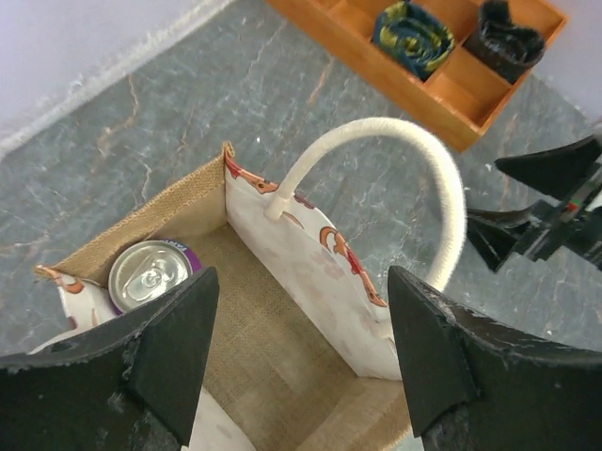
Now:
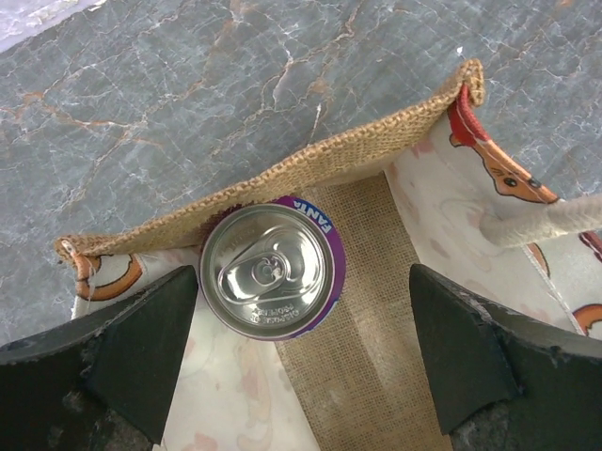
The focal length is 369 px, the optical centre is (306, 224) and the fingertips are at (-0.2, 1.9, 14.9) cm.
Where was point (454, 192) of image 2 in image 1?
[254, 206]
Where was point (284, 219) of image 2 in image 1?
[157, 249]
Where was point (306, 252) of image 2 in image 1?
[174, 264]
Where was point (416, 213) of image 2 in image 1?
[250, 235]
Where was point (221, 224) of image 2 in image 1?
[121, 256]
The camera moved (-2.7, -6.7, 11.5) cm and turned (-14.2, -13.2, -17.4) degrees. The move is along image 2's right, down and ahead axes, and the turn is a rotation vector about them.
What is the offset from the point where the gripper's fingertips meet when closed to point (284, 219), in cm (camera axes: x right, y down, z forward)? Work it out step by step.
In image 1: (157, 249)
Lens distortion: small
Corrected for the turn = (157, 249) rotated by (14.2, 13.2, 17.4) degrees = (259, 127)
Parallax in y = 127 - 219 = -92 px
Pixels from centre = 127 - 224 = -97 px
Depth = (focal length * move down - pixels from centre * move ahead) / parallax = (369 * (-6.7) - (-97) * 11.5) / (-92) = (-2472.3 - (-1115.5)) / (-92) = -1356.8 / (-92) = 14.7 cm
Right of the camera = (x - centre x) * depth / focal length = (284 - 306) * 14.7 / 369 = -0.9 cm
Down from the camera = (y - centre y) * depth / focal length = (219 - 224) * 14.7 / 369 = -0.2 cm
From the fingertips = (right, down, depth) - fingertips = (-0.9, -0.2, 14.7) - (-0.2, 1.9, 14.9) = (-0.7, -2.1, -0.2) cm
If I closed now, would that point be between the fingertips? no
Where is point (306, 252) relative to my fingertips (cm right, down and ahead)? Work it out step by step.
In image 1: (174, 264)
Lens distortion: small
Corrected for the turn = (174, 264) rotated by (14.2, 13.2, 17.4) degrees = (270, 146)
Parallax in y = 146 - 252 = -106 px
Pixels from centre = 146 - 224 = -78 px
Depth = (focal length * move down - pixels from centre * move ahead) / parallax = (369 * (-6.7) - (-78) * 11.5) / (-106) = (-2472.3 - (-897)) / (-106) = -1575.3 / (-106) = 14.9 cm
Right of the camera = (x - centre x) * depth / focal length = (306 - 306) * 14.9 / 369 = 0.0 cm
Down from the camera = (y - centre y) * depth / focal length = (252 - 224) * 14.9 / 369 = 1.1 cm
From the fingertips = (right, down, depth) - fingertips = (0.0, 1.1, 14.9) - (-0.2, 1.9, 14.9) = (0.2, -0.8, 0.0) cm
If I closed now, would that point be between the fingertips? maybe
